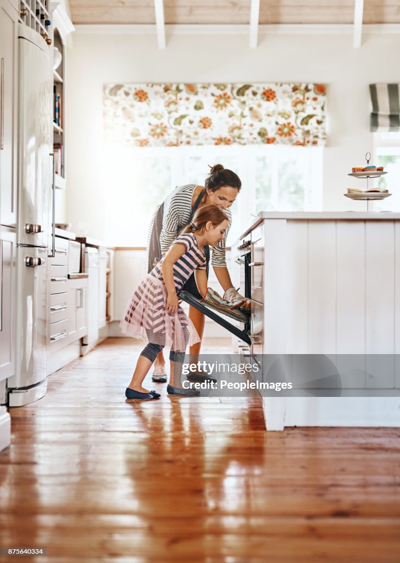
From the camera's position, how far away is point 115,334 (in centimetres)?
509

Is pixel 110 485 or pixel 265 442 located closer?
pixel 110 485

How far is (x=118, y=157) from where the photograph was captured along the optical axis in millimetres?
5152

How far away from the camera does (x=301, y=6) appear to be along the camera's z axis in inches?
193

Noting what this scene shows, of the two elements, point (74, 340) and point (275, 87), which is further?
point (275, 87)

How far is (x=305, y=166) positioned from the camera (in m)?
5.15

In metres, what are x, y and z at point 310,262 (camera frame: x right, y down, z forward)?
(0.41, -0.07, 1.99)

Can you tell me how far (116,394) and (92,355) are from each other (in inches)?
52.3

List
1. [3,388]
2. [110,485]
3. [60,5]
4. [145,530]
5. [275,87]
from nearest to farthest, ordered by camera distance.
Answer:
[145,530] → [110,485] → [3,388] → [60,5] → [275,87]

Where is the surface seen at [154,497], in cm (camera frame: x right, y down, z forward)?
(-11, 53, 131)

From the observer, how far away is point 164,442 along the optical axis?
178cm

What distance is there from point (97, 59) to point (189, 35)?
35.5 inches

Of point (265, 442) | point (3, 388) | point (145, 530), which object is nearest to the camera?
point (145, 530)

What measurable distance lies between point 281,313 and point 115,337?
3.31 metres

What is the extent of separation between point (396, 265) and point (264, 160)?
336cm

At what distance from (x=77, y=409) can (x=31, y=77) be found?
1.46 meters

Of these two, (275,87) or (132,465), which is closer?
(132,465)

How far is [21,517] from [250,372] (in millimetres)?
1589

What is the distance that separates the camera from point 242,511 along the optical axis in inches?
48.6

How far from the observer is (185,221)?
282 centimetres

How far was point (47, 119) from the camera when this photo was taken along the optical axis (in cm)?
256

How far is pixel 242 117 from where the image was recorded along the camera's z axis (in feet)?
16.3

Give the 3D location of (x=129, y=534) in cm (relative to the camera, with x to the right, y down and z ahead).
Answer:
(-15, 53, 112)
